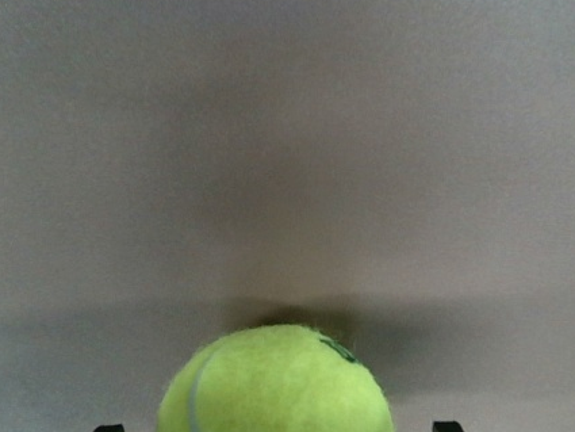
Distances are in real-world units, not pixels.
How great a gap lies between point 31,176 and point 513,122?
133 millimetres

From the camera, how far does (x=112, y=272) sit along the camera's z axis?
163mm

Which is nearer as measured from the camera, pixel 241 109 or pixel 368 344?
pixel 241 109

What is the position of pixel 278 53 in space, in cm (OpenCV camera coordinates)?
(-0.2, -4.0, 13.3)

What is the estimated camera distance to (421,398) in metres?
0.177

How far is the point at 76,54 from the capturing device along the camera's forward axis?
13.7 cm

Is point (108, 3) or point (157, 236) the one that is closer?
point (108, 3)

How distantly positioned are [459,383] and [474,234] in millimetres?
57

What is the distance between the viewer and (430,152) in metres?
0.141

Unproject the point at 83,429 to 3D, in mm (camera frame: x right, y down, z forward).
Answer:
(-75, 79, 193)

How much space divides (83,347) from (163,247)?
0.050 m

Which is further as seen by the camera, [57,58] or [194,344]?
[194,344]

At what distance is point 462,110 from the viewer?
13.5 centimetres

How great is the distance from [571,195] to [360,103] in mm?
65

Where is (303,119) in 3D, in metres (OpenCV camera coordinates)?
(0.004, -0.025, 0.139)

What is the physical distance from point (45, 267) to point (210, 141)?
0.068 meters

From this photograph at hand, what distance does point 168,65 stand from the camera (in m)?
0.136

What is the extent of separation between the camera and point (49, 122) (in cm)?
14.4

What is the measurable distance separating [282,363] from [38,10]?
106 mm

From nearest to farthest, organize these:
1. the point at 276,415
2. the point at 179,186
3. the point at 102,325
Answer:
1. the point at 276,415
2. the point at 179,186
3. the point at 102,325

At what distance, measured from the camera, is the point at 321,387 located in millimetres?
129

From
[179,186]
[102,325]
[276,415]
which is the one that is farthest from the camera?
[102,325]

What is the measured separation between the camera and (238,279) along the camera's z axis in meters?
0.161
